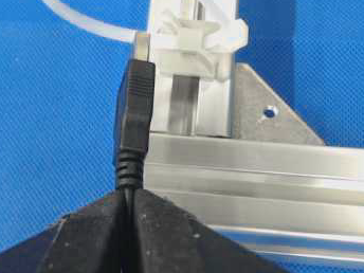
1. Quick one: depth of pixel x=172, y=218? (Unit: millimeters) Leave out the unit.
122
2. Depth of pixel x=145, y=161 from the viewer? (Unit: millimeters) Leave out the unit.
207
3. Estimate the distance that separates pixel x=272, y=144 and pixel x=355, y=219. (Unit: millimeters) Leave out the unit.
32
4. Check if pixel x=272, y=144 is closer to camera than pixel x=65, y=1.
yes
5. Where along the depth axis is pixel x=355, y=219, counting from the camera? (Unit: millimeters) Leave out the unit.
200
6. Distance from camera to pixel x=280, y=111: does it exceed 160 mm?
yes
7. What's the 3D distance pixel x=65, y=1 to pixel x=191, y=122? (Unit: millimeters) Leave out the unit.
86
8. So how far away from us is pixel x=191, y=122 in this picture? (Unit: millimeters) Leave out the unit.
214
